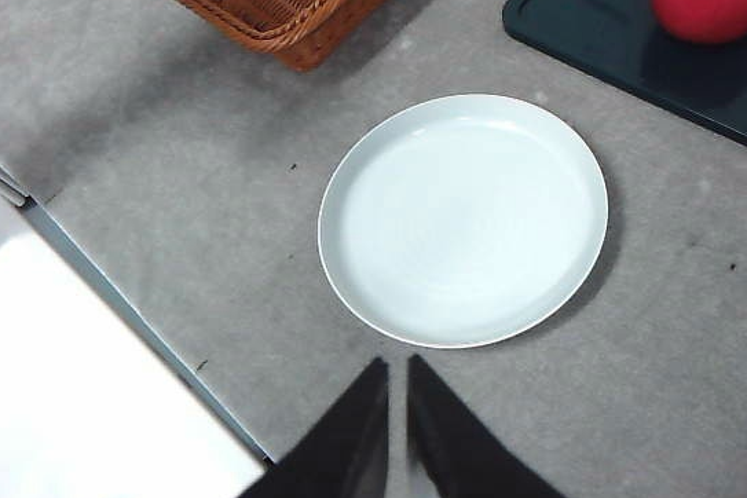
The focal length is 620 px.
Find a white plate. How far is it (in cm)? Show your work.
Position in the image: (464, 212)
Edges: (319, 221), (605, 221)
Size in the image = 605 - 319 = 286 px
True size ≈ 18.3 cm
Distance from the camera = focal length · true size / size in the image = 620 · 18.3 / 286 = 39.7 cm
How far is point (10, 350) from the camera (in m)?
0.455
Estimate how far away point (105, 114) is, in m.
0.553
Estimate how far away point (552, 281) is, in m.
0.371
